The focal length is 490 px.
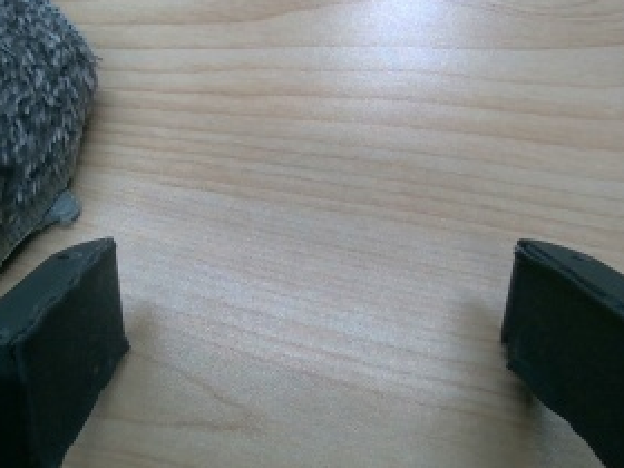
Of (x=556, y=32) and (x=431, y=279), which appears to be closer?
(x=431, y=279)

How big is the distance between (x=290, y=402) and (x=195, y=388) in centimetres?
2.4

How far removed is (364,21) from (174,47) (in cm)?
6.7

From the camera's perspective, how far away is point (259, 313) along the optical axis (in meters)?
0.128

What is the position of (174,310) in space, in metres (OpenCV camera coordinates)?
(-0.037, 0.021, 0.128)

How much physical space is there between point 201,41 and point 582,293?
14.3 cm

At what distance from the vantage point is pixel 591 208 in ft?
0.464

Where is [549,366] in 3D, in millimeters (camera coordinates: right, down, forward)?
(41, 23, 87)

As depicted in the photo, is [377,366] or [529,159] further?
[529,159]

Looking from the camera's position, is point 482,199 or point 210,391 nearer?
point 210,391

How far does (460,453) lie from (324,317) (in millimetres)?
45

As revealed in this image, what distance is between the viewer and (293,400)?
11.9 centimetres

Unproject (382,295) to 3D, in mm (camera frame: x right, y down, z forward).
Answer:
(18, 16, 131)

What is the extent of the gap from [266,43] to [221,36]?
1.6 cm

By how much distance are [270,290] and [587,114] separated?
11.1cm

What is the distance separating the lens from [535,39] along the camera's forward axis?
169 mm

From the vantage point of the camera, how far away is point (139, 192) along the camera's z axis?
0.469ft

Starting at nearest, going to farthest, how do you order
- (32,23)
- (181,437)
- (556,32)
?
(181,437), (32,23), (556,32)

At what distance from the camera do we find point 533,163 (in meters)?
0.148

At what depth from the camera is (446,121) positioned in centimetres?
15.4

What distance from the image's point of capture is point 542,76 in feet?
0.531

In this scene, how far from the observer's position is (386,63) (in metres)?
0.164

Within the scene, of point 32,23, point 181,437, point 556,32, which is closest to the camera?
point 181,437
